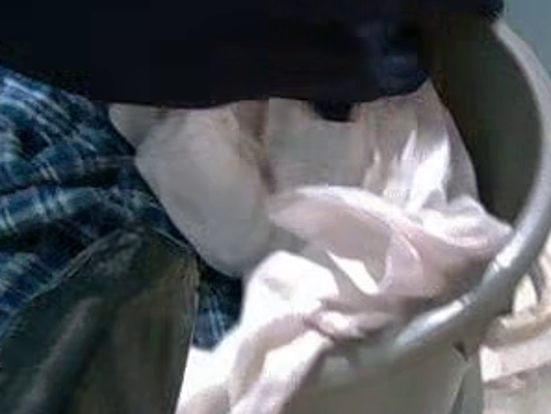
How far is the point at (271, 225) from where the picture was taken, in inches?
It's 13.1 inches away.
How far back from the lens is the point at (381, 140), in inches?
It's about 14.2 inches away.
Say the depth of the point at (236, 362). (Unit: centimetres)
About 28.1 centimetres from the camera.
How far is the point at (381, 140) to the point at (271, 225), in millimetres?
Around 71 millimetres, point to point.
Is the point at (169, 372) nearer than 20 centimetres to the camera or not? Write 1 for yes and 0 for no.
1
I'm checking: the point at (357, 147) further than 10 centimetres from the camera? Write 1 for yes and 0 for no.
1
